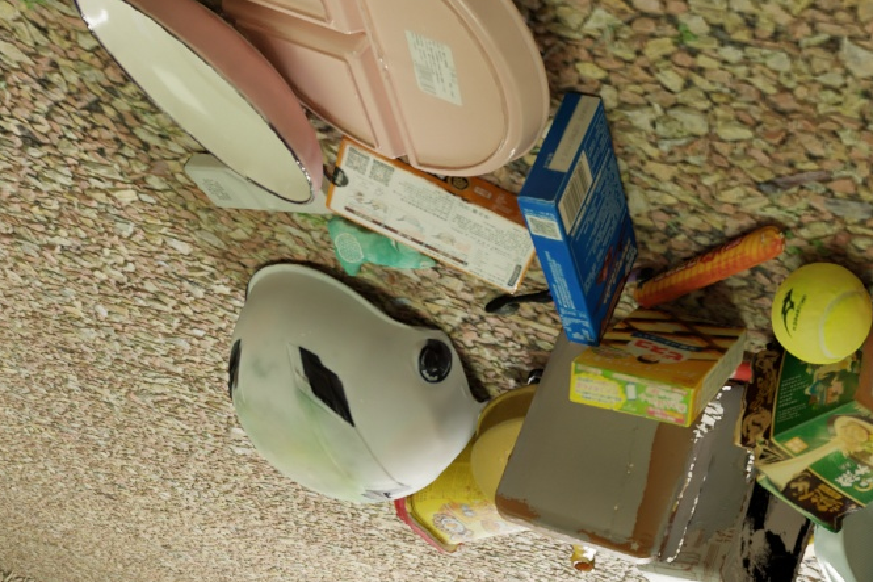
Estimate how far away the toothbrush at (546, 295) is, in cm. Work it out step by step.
Edges: (484, 307), (655, 273)
Actual size across the view ≈ 13.5 cm
Size in pixels = √((655 - 484)² + (307 - 273)²) = 174 px
Focal length ≈ 1200 px
Depth = focal length · actual size / size in pixels = 1200 · 13.5 / 174 = 93.1 cm
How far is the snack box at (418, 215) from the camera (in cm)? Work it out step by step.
Edges: (335, 163), (533, 252)
Actual size across the view ≈ 15.5 cm
Size in pixels = √((533 - 335)² + (252 - 163)²) = 217 px
Depth = focal length · actual size / size in pixels = 1200 · 15.5 / 217 = 85.7 cm
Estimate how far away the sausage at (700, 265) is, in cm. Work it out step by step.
Edges: (635, 298), (784, 235)
Actual size across the view ≈ 11.1 cm
Size in pixels = √((784 - 635)² + (298 - 235)²) = 162 px
Depth = focal length · actual size / size in pixels = 1200 · 11.1 / 162 = 82.2 cm
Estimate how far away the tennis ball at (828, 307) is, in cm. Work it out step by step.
Edges: (770, 313), (872, 313)
Actual size across the view ≈ 6.7 cm
Size in pixels = 872 - 770 = 102 px
Depth = focal length · actual size / size in pixels = 1200 · 6.7 / 102 = 78.8 cm
